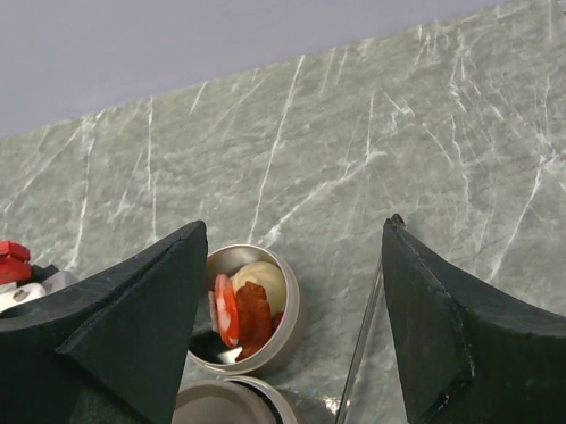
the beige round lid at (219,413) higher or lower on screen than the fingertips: Lower.
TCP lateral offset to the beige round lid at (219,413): Left: 61 millimeters.
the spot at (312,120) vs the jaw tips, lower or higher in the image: Higher.
